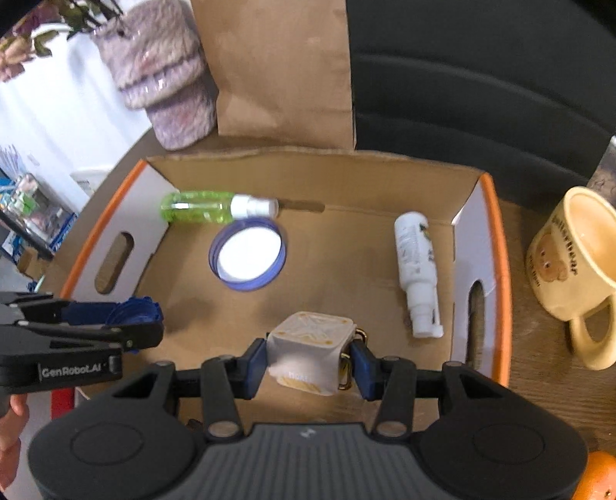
(1) I'm wondering whether the white plug adapter located at (308, 348) is less wide than 4.9 centimeters.
Solution: yes
(2) Find the depth of the black bag located at (462, 77). Answer in a sentence.
Solution: In camera coordinates, the black bag located at (462, 77) has a depth of 16.5 centimeters.
(3) Distance of the white plug adapter located at (308, 348) from the lens? Answer in a sentence.
Solution: The range from the camera to the white plug adapter located at (308, 348) is 13.0 centimeters.
